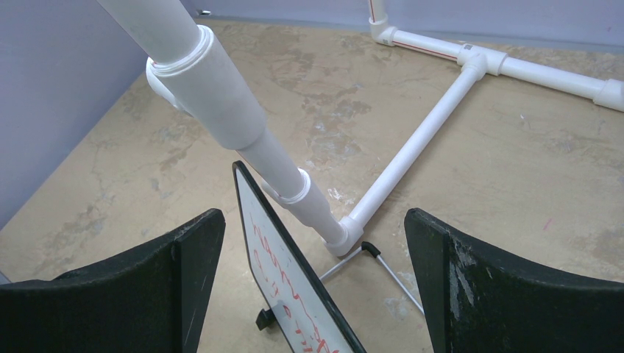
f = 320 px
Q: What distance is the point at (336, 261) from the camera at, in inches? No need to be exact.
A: About 16 inches
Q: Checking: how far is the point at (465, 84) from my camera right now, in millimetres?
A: About 470 millimetres
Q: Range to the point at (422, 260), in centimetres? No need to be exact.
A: About 12 centimetres
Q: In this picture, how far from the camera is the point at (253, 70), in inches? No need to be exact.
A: About 26 inches
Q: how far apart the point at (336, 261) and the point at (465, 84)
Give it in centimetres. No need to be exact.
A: About 32 centimetres
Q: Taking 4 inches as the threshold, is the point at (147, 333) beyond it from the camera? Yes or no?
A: No
